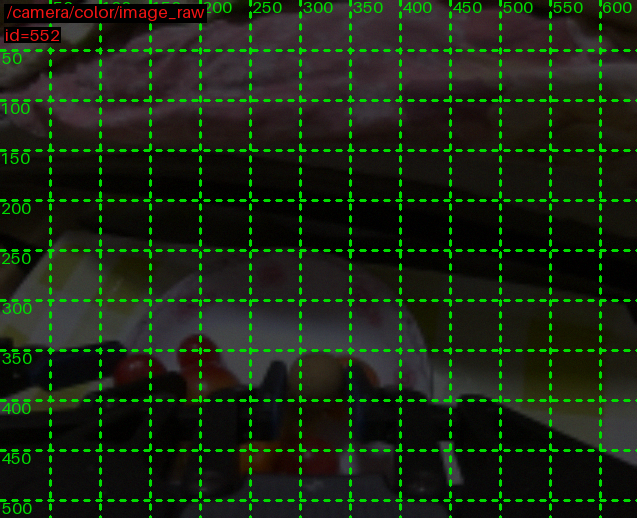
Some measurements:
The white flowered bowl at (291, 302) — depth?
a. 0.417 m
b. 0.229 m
b
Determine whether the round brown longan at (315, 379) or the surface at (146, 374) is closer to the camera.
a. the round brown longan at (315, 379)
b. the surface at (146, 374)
a
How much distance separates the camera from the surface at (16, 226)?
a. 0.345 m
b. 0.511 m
b
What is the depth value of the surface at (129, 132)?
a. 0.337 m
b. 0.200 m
b
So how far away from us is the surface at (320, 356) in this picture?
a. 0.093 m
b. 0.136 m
b
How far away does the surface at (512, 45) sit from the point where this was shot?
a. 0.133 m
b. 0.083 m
a
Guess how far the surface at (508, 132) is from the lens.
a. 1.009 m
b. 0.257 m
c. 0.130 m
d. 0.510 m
c
